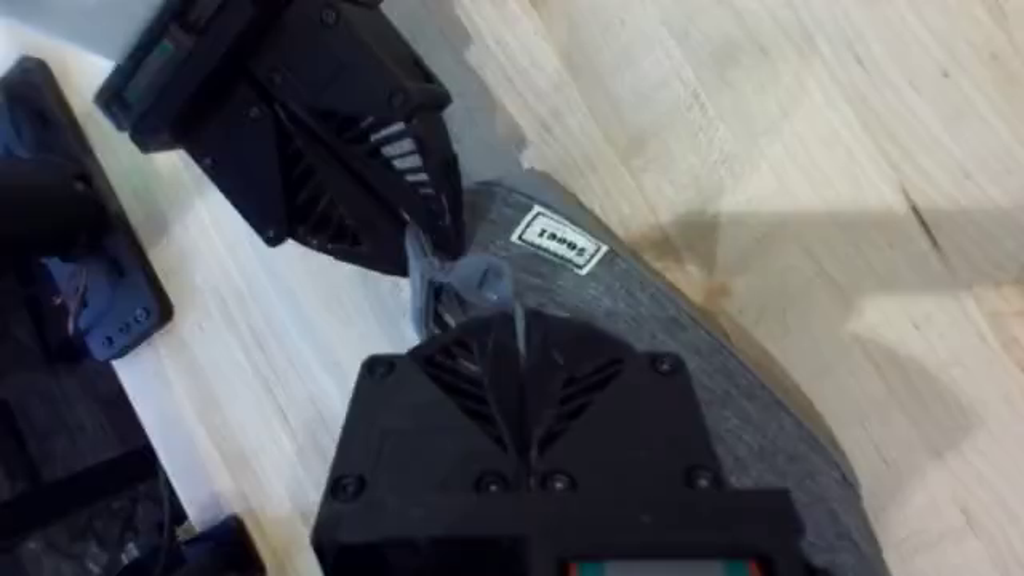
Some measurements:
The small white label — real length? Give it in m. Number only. 0.036
